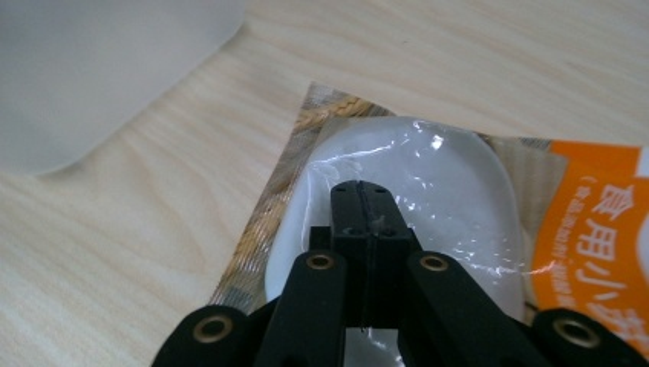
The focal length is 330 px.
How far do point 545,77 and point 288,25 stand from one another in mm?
142

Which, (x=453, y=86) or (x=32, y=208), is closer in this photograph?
(x=32, y=208)

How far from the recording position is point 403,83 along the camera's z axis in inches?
6.70

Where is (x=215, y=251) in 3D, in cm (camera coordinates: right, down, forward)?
(-4.3, 2.7, 13.0)

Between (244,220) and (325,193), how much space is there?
0.132 feet

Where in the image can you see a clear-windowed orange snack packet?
(429, 184)

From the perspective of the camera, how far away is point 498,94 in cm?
17.0

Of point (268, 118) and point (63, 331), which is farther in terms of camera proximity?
point (268, 118)

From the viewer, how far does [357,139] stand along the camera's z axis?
0.416 feet

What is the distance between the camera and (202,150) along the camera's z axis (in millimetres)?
149

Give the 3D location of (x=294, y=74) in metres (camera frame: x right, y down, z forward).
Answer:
(-0.015, -0.056, 0.169)

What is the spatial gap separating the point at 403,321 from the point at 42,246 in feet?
0.455

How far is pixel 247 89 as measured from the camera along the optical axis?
164 mm

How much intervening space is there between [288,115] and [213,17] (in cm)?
7.8

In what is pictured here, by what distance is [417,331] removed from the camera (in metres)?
0.064

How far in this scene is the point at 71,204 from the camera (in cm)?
13.6

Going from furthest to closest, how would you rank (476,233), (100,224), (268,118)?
(268,118)
(100,224)
(476,233)

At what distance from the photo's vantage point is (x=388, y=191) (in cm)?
9.7
